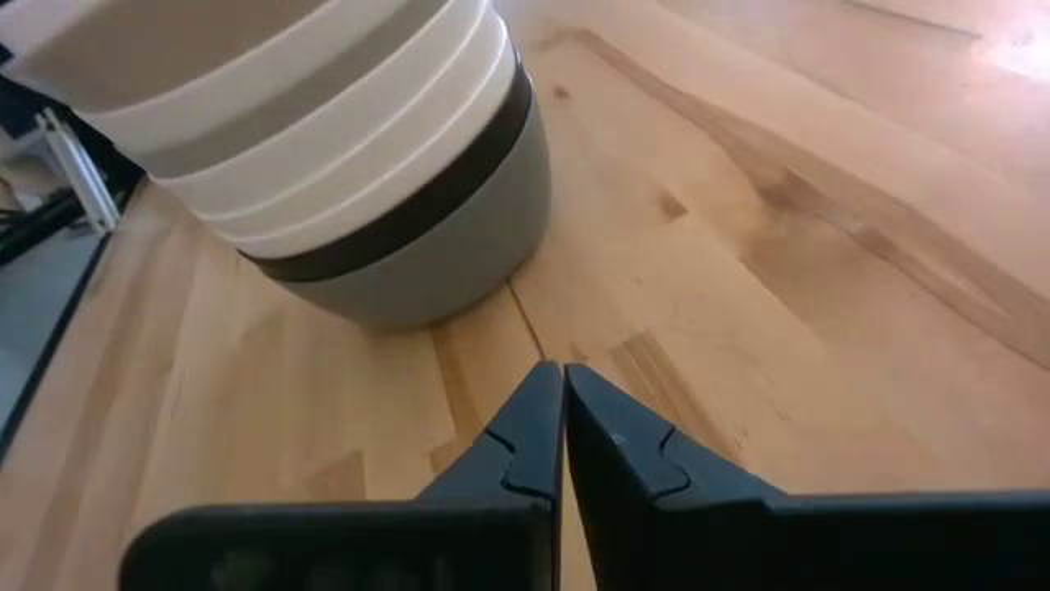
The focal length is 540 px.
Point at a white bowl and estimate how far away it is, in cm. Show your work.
Location: (235, 186)
Endpoints: (187, 203), (469, 36)
Span in pixels = sqrt((469 - 187)^2 + (203 - 36)^2) = 328 px
True span: about 11.7 cm
Depth = focal length * true span / span in pixels = 540 * 11.7 / 328 = 19.3 cm
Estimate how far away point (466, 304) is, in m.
0.249
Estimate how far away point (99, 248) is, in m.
0.556
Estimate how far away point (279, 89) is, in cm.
15.5
